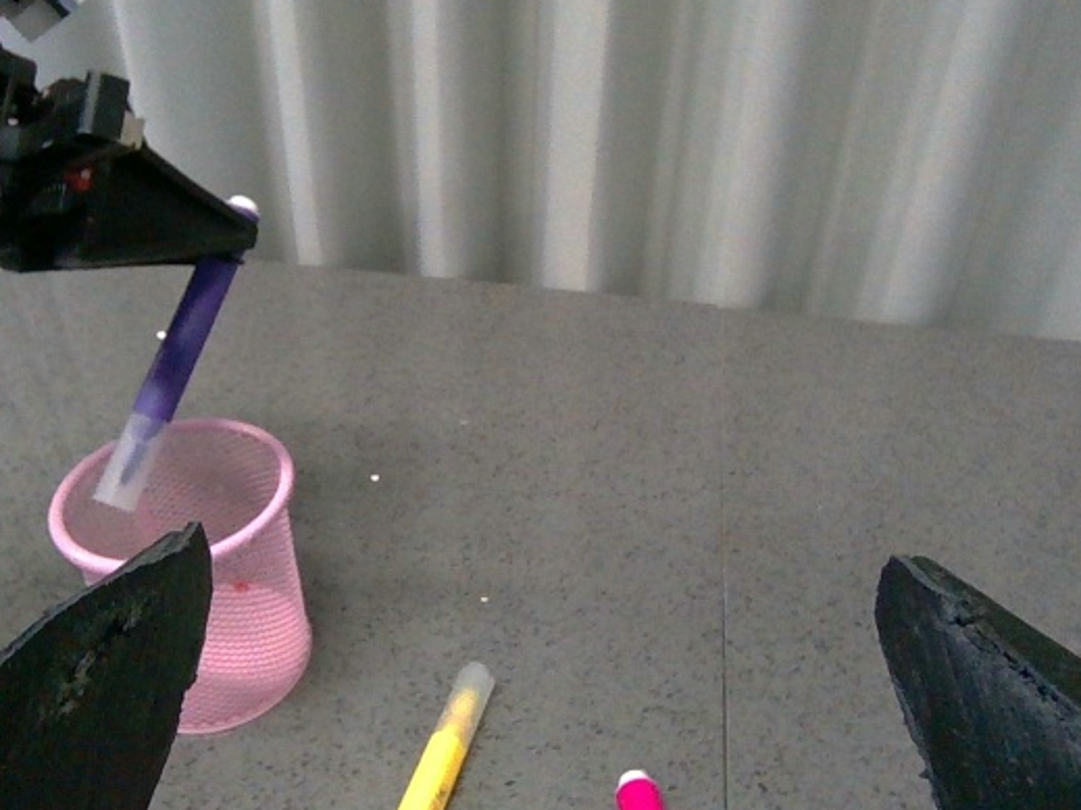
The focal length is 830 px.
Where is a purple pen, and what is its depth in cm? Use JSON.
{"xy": [126, 477], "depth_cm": 32.7}
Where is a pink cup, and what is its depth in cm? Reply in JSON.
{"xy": [221, 473], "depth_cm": 35.2}
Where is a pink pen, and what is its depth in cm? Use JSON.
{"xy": [638, 792], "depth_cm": 30.0}
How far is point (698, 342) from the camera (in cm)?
60.8
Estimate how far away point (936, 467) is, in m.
0.481
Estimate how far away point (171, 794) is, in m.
0.309
